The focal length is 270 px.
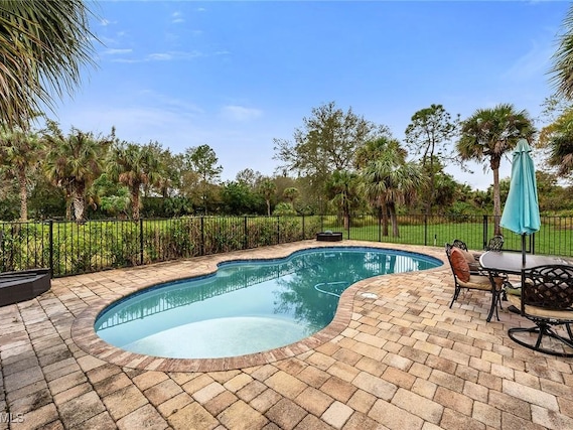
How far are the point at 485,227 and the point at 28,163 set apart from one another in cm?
2539

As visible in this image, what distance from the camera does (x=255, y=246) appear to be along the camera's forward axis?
9900mm

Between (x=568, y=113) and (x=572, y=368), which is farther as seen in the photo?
(x=568, y=113)

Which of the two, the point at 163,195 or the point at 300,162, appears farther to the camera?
the point at 163,195

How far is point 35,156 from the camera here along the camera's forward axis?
17283mm

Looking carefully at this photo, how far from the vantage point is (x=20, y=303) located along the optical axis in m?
3.99

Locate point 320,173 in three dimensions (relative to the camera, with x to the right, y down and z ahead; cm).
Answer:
(281, -344, 2226)

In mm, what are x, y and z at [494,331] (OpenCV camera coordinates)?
(2530, 1422, 3334)

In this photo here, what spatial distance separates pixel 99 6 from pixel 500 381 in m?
5.12

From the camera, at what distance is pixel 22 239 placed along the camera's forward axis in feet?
17.1

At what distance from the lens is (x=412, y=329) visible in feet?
11.0

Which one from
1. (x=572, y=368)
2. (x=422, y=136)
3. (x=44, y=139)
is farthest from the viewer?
(x=422, y=136)

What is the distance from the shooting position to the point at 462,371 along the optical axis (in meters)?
2.47

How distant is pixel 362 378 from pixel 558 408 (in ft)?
4.45

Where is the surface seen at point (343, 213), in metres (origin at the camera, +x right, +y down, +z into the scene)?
(3.36, -0.06, 15.83)

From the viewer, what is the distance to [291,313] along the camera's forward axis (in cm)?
469

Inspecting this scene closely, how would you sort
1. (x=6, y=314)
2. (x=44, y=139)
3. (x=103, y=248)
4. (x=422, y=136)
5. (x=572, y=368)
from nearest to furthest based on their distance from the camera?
(x=572, y=368)
(x=6, y=314)
(x=103, y=248)
(x=44, y=139)
(x=422, y=136)

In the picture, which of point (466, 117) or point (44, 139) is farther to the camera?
point (44, 139)

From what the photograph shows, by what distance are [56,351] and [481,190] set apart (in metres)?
35.7

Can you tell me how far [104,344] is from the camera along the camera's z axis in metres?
2.81

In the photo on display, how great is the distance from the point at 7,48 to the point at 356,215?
1545 centimetres

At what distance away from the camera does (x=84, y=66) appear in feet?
9.08

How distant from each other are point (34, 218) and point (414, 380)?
2802 centimetres
